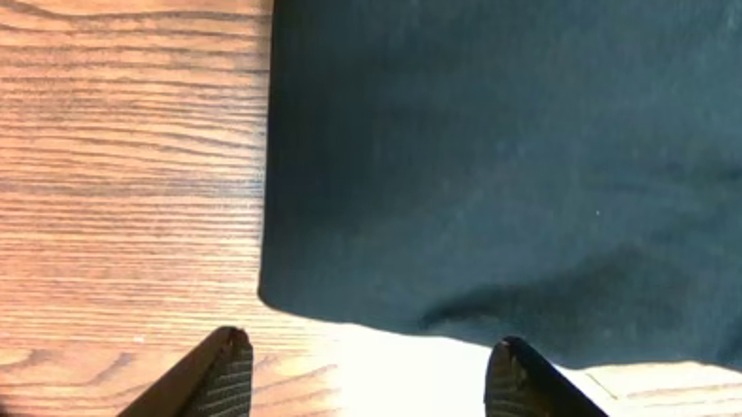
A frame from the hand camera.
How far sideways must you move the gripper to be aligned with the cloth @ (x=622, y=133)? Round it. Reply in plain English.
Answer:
The off-center distance of the cloth @ (x=622, y=133) from the gripper centerline is 0.08 metres right.
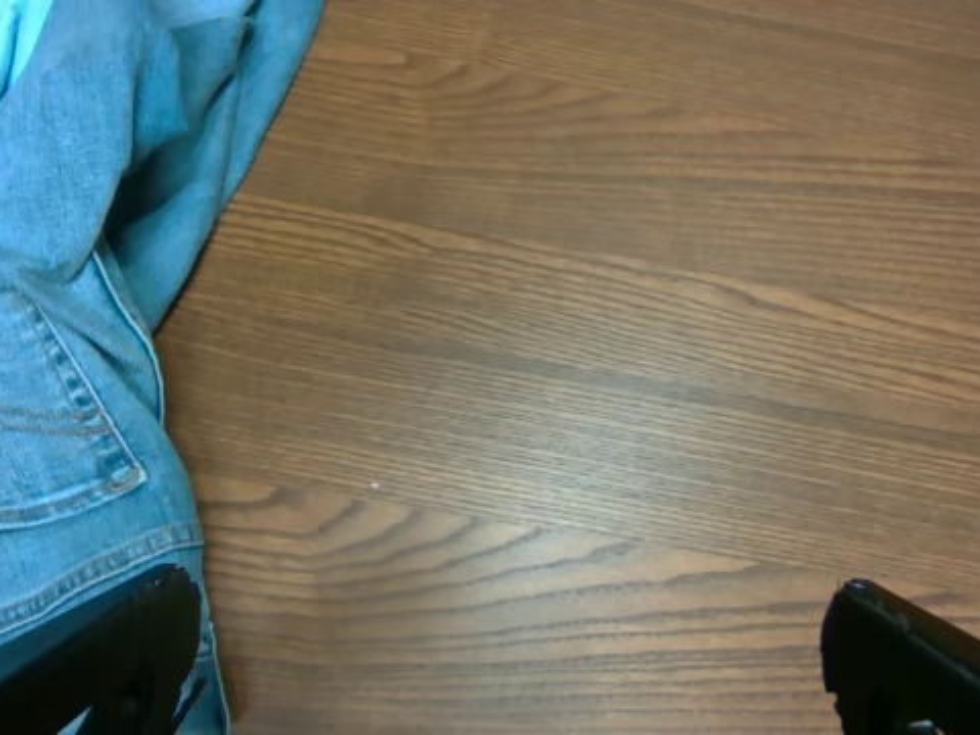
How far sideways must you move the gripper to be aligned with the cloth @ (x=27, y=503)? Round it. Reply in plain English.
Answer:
The off-center distance of the cloth @ (x=27, y=503) from the gripper centerline is 0.21 metres left.
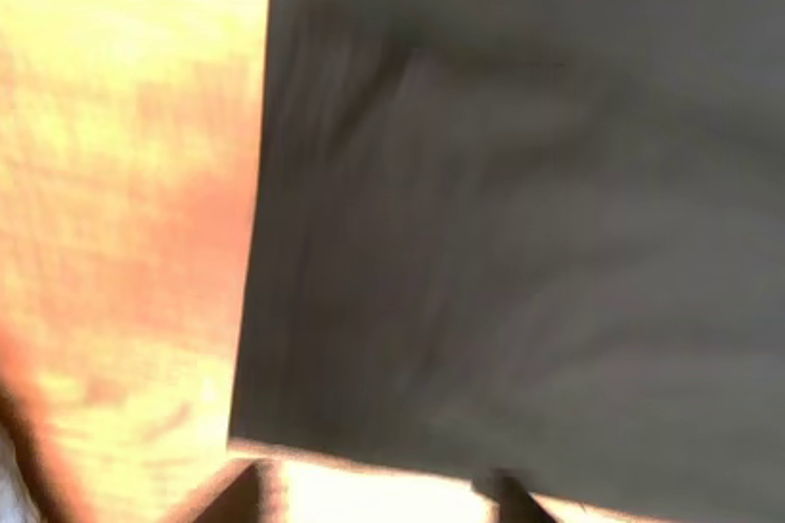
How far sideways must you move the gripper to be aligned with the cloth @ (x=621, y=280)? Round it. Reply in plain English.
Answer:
The off-center distance of the cloth @ (x=621, y=280) from the gripper centerline is 0.08 metres right.
